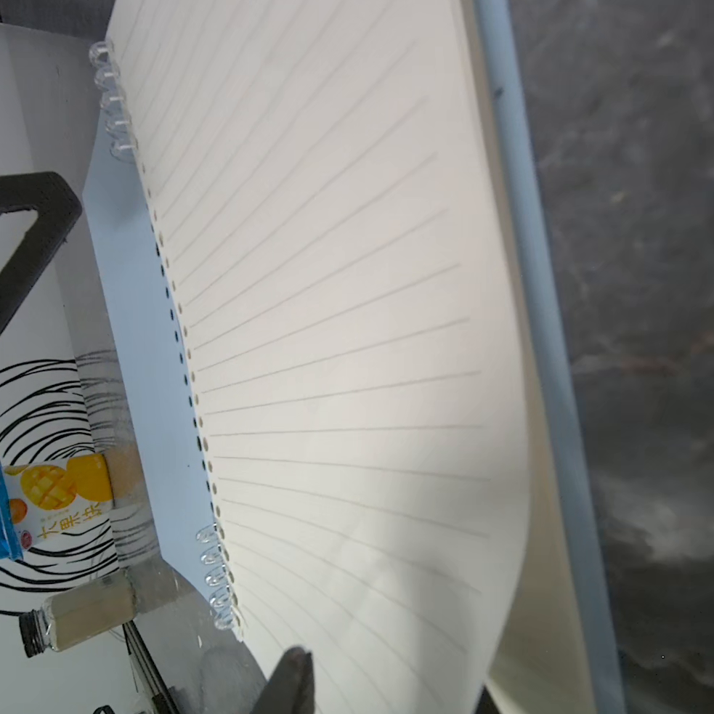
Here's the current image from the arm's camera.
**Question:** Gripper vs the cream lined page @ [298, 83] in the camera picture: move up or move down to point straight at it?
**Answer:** Up, in its own frame.

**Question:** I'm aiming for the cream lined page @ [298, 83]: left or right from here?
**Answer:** Left for the cream lined page @ [298, 83].

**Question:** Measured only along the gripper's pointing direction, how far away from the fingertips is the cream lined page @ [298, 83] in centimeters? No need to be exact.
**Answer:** That'd be 5 cm.

